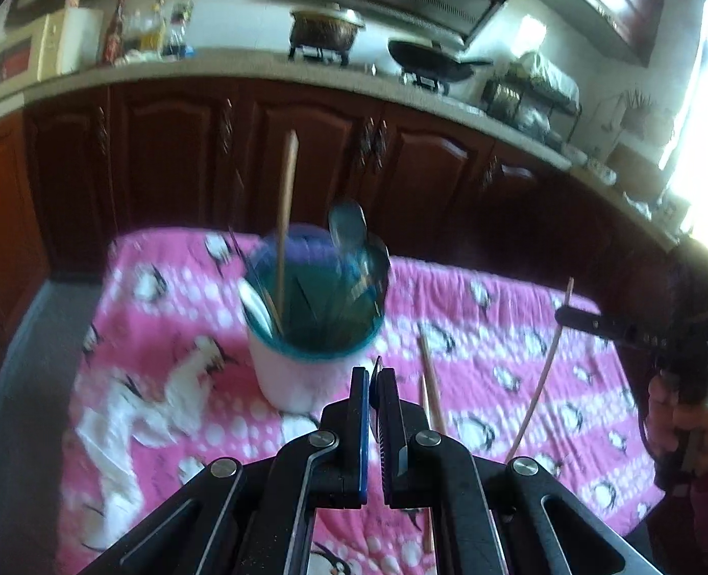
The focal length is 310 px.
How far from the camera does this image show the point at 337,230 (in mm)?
275

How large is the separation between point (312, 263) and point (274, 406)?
0.147m

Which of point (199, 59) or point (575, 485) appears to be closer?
point (575, 485)

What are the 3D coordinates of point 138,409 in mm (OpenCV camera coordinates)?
(-200, 108, 222)

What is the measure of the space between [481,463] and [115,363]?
1.153 feet

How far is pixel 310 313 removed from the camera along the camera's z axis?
0.963ft

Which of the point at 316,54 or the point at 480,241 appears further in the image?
the point at 480,241

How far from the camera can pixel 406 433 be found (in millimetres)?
79

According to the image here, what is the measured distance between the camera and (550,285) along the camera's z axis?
110.0 centimetres

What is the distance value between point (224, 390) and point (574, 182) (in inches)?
51.29

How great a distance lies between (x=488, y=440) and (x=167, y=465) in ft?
1.113

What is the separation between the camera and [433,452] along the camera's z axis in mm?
69

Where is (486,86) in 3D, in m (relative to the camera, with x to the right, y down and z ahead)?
(0.642, -1.018, 1.236)

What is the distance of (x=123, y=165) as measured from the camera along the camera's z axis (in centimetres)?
70.4

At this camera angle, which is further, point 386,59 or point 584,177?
point 386,59

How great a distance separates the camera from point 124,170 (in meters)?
0.715

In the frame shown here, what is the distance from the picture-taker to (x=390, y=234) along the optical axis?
108.5 centimetres

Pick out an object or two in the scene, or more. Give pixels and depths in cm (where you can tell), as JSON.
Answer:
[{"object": "pink penguin cloth", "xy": [503, 338], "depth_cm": 45.1}, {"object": "crumpled white tissue", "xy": [129, 419], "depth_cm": 20.7}, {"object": "single pale chopstick", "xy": [538, 389]}]
